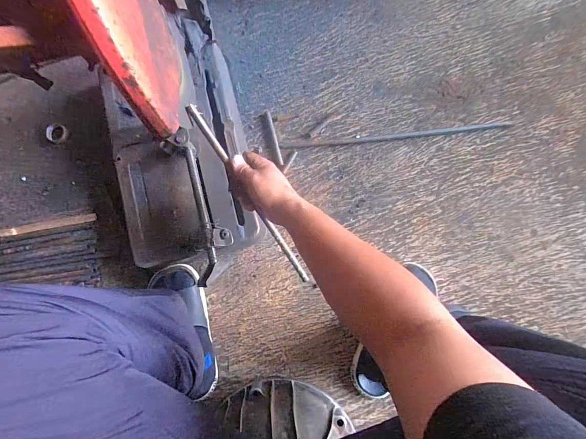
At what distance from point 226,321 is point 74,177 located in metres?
0.468

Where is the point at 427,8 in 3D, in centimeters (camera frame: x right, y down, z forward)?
(30.4, -47.7, 69.7)

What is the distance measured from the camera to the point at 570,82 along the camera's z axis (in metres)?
0.658

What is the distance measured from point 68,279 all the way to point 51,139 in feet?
1.047

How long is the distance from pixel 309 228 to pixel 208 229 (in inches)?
8.86

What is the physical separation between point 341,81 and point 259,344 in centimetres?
59.7

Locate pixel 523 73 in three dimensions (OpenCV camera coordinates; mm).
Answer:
(501, -316, 669)

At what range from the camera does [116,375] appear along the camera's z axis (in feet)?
1.006

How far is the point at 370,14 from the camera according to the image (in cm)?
70.2

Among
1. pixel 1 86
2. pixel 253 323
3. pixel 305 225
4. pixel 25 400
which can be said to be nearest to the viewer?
pixel 25 400

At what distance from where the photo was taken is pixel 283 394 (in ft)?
1.928

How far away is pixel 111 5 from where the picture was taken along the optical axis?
0.763 feet

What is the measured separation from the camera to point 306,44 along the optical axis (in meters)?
0.701

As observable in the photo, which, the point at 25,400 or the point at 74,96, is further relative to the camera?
the point at 74,96

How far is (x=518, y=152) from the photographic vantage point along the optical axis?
65.1 cm

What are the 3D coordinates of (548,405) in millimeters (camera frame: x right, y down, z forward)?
(173, 126, 208)

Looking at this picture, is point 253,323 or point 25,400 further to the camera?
point 253,323

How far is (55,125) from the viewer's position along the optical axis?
0.692 meters

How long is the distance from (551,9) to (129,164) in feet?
3.186

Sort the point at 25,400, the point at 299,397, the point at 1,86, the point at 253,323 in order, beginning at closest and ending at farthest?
the point at 25,400 → the point at 299,397 → the point at 253,323 → the point at 1,86

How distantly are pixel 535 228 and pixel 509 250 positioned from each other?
7.5 centimetres

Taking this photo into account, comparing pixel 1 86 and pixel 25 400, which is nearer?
pixel 25 400

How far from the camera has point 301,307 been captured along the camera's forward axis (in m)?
0.638
